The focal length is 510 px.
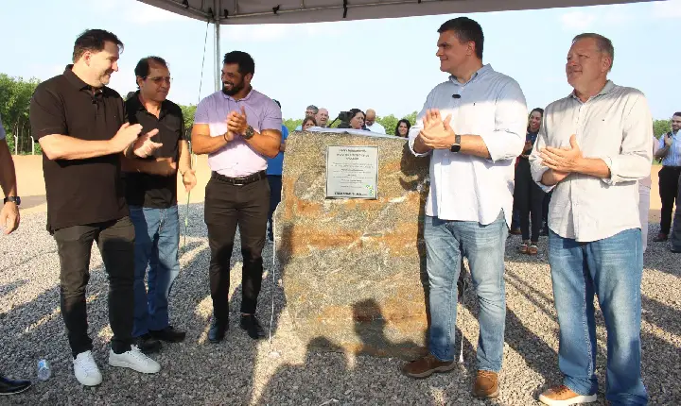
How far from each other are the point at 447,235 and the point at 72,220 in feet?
7.75

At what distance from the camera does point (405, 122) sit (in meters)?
10.2

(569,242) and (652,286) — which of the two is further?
(652,286)

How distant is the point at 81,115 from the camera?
10.4ft

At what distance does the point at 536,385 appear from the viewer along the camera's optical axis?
3.40 meters

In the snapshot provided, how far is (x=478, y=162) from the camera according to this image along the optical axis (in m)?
3.09

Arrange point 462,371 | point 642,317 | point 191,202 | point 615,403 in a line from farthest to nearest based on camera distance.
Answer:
point 191,202, point 642,317, point 462,371, point 615,403

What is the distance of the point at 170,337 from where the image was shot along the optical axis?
4070mm

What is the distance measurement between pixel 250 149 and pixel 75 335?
1.76 m

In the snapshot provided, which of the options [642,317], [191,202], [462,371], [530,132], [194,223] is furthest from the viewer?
[191,202]

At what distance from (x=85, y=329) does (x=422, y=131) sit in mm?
2520

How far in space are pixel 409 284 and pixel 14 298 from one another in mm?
4209

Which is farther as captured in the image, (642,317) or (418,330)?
(642,317)

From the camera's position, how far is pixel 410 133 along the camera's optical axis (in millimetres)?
3445

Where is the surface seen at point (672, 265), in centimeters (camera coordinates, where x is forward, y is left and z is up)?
(714, -468, -89)

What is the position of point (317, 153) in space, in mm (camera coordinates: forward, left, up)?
(3746, 172, 368)

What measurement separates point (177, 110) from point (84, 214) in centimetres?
130

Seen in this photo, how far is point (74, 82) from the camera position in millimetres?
3123

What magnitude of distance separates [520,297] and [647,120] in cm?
301

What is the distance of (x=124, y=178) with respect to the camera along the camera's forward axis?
149 inches

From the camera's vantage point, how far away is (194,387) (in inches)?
132

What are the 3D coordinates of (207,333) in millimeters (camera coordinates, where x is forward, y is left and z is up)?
(4293, 1128, -1112)

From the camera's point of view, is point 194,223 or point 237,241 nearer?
point 237,241
